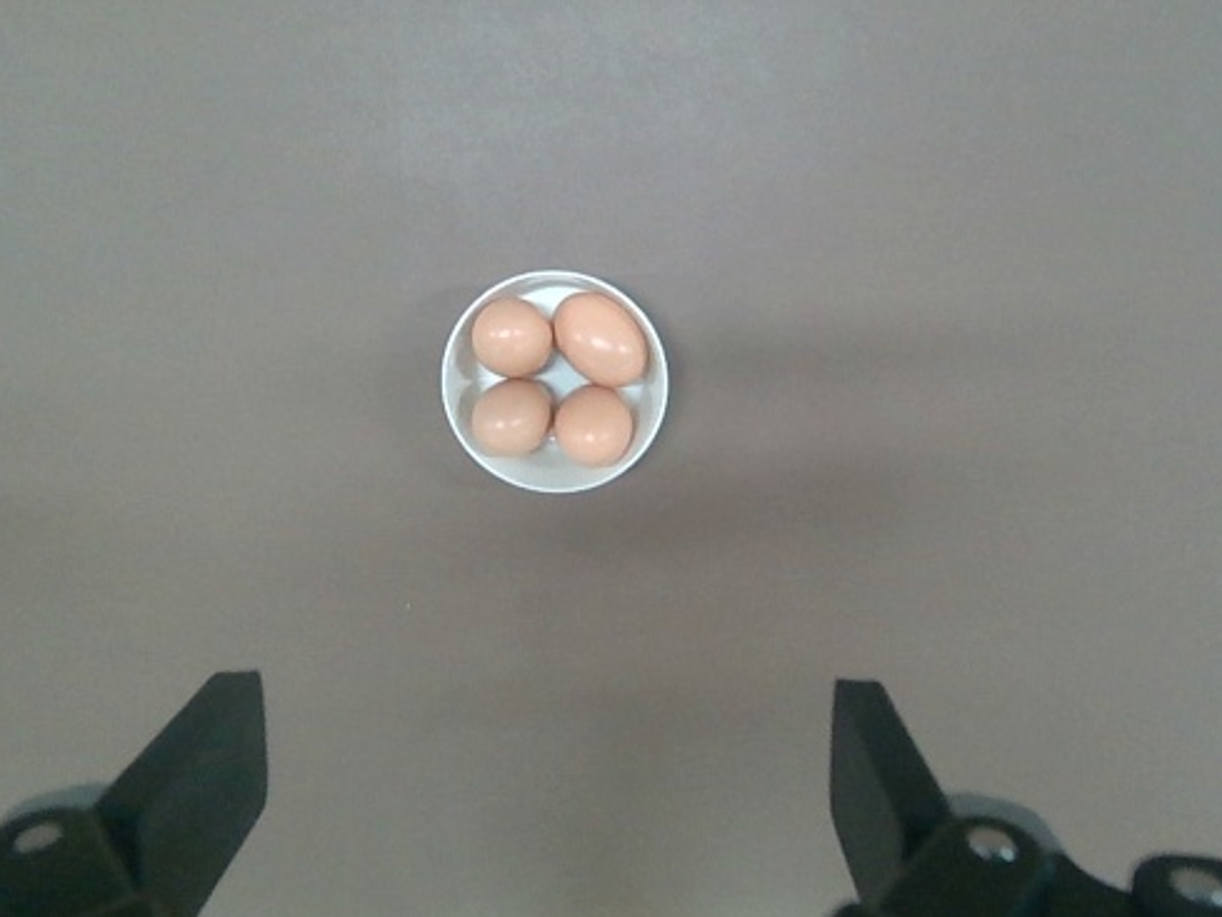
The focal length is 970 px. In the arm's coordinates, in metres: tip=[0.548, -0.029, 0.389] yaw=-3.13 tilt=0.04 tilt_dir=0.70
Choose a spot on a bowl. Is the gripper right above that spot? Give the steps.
Bowl: at (546, 470)
Spot straight below the gripper: (613, 371)
Offset right in the image ≈ -0.037 m
Offset up in the image ≈ -0.055 m
Image right, in the arm's axes = (cos(yaw), sin(yaw)) = (cos(-3.13), sin(-3.13)) = (-1.000, -0.012)
Image up, in the arm's axes = (-sin(yaw), cos(yaw)) = (0.012, -1.000)
Move = offset right × image right + offset up × image up = -0.037 × (-1.000, -0.012) + (-0.055) × (0.012, -1.000) = (0.036, 0.055) m
Target = tip + move = (0.548, -0.029) + (0.036, 0.055) = (0.584, 0.026) m
Length of the move = √(0.036² + 0.055²) = 0.066 m
Lined up (within 0.02 m)? 0.066 ≥ 0.02, so no
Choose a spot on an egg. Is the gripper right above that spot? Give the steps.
Egg: at (601, 336)
Spot straight below the gripper: (613, 371)
Offset right in the image ≈ -0.006 m
Offset up in the image ≈ 0.019 m
Image right, in the arm's axes = (cos(yaw), sin(yaw)) = (cos(-3.13), sin(-3.13)) = (-1.000, -0.012)
Image up, in the arm's axes = (-sin(yaw), cos(yaw)) = (0.012, -1.000)
Move = offset right × image right + offset up × image up = -0.006 × (-1.000, -0.012) + 0.019 × (0.012, -1.000) = (0.006, -0.019) m
Target = tip + move = (0.548, -0.029) + (0.006, -0.019) = (0.554, -0.048) m
Length of the move = √(0.006² + (-0.019)²) = 0.01992 m
Lined up (within 0.02 m)? 0.01992 < 0.02, so yes
